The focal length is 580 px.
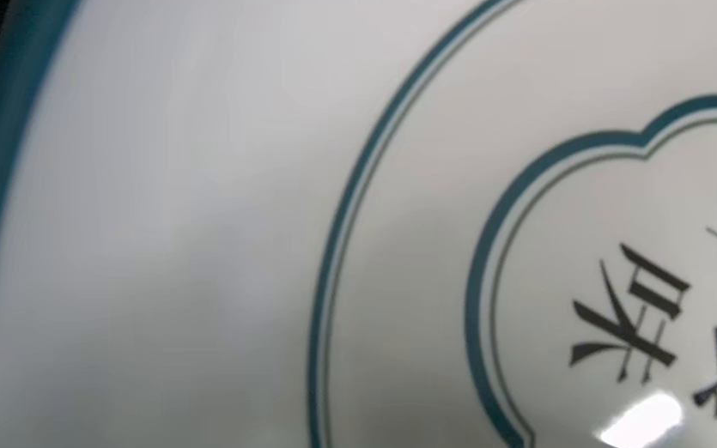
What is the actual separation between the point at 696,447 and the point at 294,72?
94 millimetres

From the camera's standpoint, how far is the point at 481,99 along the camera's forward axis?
8.9cm

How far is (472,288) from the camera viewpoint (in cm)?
9.0

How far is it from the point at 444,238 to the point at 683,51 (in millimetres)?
55

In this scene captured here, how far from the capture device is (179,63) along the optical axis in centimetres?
6.9

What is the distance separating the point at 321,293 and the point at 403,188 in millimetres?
18

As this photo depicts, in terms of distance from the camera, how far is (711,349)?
0.10 m

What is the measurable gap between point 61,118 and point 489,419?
0.223 ft

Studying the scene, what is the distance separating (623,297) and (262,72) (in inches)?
2.71

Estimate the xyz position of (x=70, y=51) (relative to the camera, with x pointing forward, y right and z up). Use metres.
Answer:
(0.064, -0.027, 0.016)

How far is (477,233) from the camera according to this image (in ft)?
0.29

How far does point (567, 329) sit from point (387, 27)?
54mm

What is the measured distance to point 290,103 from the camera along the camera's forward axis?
0.08m

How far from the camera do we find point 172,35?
68 mm

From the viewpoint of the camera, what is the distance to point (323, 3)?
7.7 cm

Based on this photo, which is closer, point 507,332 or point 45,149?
point 45,149

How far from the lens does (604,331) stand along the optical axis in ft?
0.31

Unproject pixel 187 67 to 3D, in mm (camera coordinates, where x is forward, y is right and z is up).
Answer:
(69, -18, 16)

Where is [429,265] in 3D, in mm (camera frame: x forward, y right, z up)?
(88, 11, -6)
